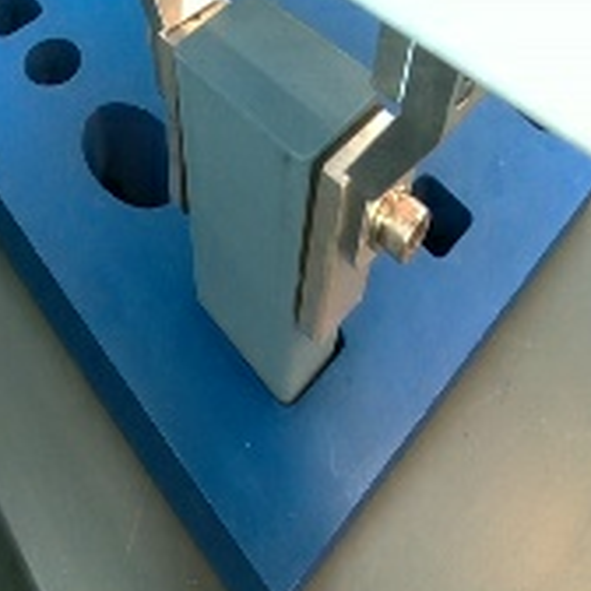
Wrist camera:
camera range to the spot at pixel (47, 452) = 194mm
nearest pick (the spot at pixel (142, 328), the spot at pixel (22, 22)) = the spot at pixel (142, 328)
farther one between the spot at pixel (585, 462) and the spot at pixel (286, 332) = the spot at pixel (585, 462)
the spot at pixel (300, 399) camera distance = 164mm
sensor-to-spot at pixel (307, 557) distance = 144mm
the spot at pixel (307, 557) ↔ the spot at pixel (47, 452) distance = 108mm
